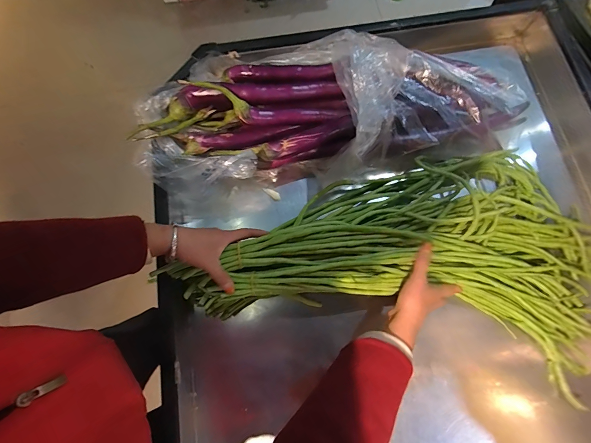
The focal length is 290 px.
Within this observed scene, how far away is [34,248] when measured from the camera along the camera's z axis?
288mm

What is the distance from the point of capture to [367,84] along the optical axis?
425 millimetres

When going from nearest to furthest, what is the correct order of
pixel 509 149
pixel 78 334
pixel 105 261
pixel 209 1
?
1. pixel 78 334
2. pixel 105 261
3. pixel 509 149
4. pixel 209 1

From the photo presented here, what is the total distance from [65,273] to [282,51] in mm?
504

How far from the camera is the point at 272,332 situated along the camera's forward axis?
51.7 cm

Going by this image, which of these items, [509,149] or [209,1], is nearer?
[509,149]

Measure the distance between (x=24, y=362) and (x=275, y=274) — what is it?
0.886ft

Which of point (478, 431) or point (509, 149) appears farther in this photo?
point (509, 149)

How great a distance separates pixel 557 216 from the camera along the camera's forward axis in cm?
48.4

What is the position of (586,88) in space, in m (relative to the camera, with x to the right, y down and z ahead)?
(0.529, -0.242, 0.532)

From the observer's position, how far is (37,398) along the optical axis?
0.649ft

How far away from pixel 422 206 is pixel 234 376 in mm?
422

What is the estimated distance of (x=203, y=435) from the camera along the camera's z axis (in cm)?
44.9

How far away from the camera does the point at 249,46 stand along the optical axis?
56.1cm

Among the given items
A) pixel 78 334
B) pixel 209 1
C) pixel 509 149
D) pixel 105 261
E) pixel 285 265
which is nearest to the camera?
pixel 78 334

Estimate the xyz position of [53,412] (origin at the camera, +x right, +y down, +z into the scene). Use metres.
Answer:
(-0.162, 0.128, 0.196)

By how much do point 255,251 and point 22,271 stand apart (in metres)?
0.252

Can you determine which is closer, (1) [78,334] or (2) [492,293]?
(1) [78,334]

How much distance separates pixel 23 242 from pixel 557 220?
28.53 inches

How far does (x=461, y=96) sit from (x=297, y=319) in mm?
470

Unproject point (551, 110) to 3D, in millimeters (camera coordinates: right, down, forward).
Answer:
(508, -219, 581)

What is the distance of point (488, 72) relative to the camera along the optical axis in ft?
1.765

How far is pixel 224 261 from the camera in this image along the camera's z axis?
0.422m
